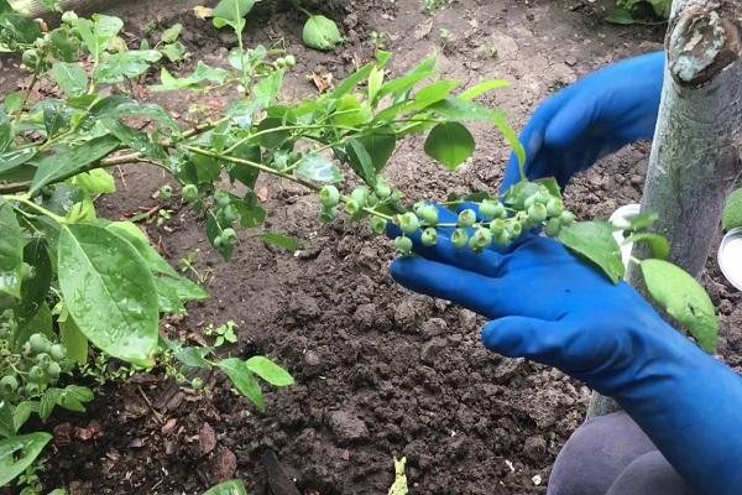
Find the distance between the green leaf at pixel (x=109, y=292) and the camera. Its depth is about 58.3 cm.
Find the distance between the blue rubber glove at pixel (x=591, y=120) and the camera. Its depth is about 87.8 cm.
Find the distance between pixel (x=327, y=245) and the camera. Its depth is about 119.7 cm.
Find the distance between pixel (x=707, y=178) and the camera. Its depth is about 71.6 cm.
